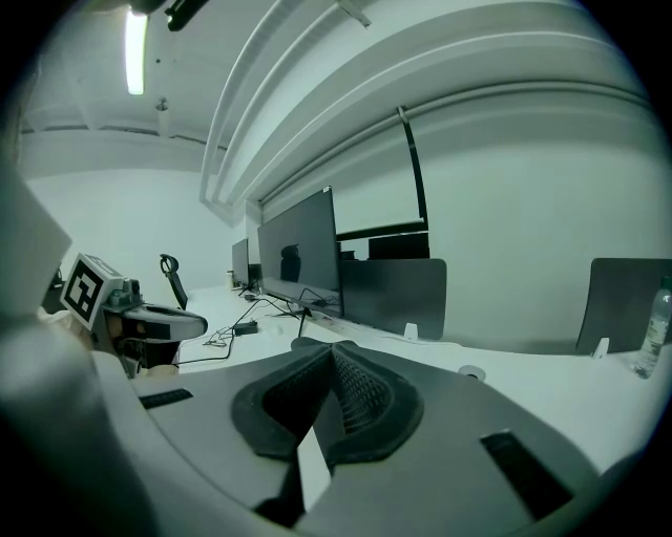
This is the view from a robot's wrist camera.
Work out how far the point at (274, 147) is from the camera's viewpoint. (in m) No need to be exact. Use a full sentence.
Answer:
The camera is separated from the point at (274, 147) by 1.15 meters.
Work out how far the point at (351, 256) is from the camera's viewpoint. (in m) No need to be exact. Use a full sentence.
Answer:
The camera is separated from the point at (351, 256) by 0.98 meters.
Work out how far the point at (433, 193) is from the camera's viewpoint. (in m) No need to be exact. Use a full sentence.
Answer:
The camera is separated from the point at (433, 193) by 0.61 meters.
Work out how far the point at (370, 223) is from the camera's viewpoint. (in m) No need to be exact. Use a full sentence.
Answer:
The camera is separated from the point at (370, 223) by 0.86 meters.
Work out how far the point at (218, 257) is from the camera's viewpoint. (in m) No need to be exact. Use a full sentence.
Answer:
The camera is separated from the point at (218, 257) by 2.17 meters.
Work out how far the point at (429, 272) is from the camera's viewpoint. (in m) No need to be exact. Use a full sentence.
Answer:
The camera is separated from the point at (429, 272) by 0.40 meters.
